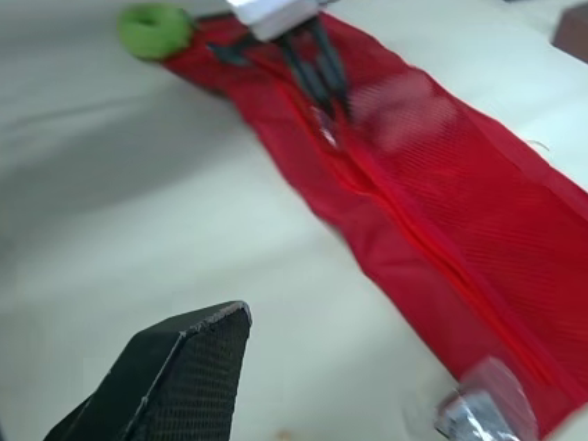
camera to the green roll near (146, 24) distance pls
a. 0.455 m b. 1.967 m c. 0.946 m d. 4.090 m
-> a
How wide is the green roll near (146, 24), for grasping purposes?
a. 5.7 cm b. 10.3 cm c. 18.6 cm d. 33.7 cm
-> a
